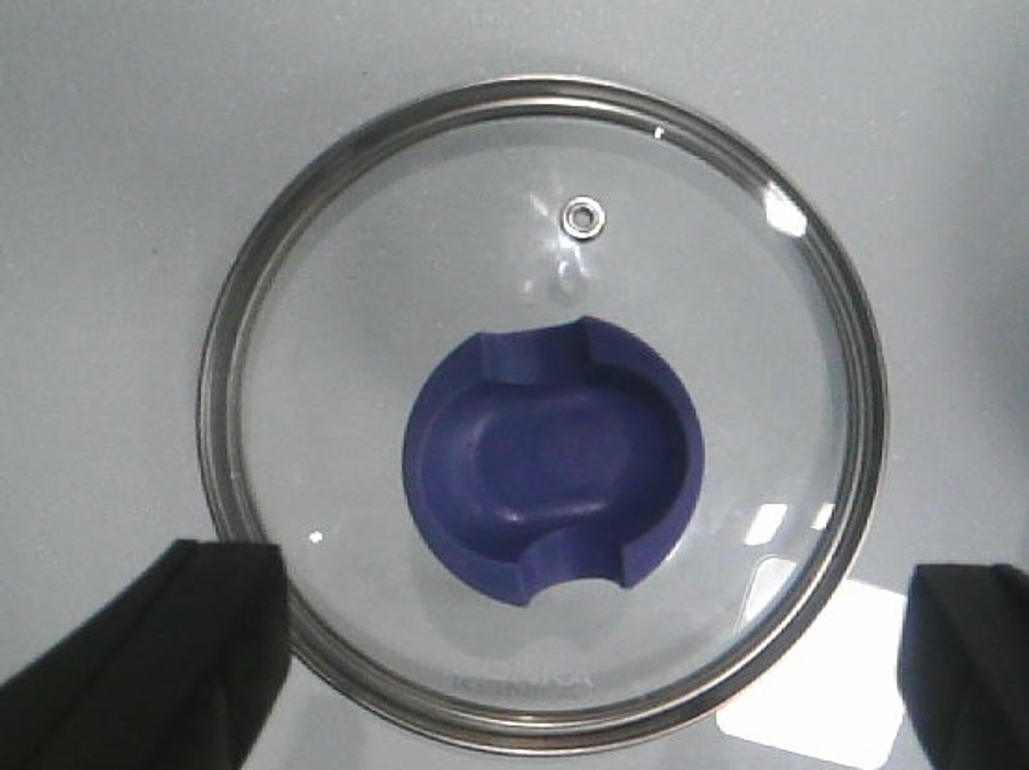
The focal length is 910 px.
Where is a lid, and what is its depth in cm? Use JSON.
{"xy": [544, 389], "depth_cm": 19.2}
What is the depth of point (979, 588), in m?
0.098
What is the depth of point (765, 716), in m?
0.258
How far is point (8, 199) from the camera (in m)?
0.228
